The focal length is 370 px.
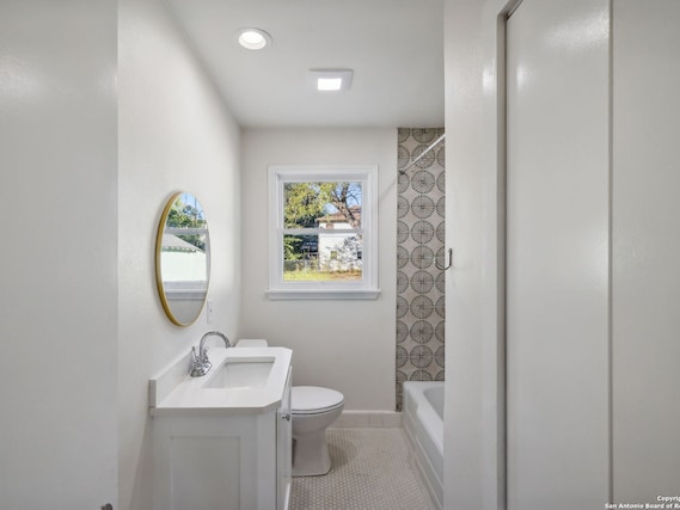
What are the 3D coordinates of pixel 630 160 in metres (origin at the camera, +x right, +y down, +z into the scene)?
(0.46, -0.15, 0.60)

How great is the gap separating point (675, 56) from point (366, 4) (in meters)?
1.35

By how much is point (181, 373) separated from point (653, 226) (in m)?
1.68

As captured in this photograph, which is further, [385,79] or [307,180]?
[307,180]

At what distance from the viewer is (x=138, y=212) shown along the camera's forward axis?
127cm

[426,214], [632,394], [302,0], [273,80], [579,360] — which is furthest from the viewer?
[426,214]

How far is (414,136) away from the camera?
10.0 feet

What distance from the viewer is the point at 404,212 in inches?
120

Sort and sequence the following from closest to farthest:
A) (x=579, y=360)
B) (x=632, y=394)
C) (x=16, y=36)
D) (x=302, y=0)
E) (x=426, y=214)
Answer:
(x=16, y=36), (x=632, y=394), (x=579, y=360), (x=302, y=0), (x=426, y=214)

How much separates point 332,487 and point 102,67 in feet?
7.66

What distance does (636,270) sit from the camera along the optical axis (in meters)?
0.59

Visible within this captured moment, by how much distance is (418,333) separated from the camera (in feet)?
10.0

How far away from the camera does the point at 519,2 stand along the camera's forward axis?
0.95 metres

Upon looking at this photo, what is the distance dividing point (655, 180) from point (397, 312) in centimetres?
257

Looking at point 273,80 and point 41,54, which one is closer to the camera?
point 41,54

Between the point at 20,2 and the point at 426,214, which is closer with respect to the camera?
the point at 20,2

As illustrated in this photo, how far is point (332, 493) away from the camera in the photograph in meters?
2.12

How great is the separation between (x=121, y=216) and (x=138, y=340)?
1.42 feet

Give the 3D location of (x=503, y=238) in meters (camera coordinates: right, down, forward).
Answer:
(0.45, -0.05, 1.02)

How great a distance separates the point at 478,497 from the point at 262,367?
1.26 m

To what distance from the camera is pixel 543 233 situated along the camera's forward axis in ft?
2.77

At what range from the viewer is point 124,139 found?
1160 mm

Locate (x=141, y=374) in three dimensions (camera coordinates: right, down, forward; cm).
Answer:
(-71, 42, 127)
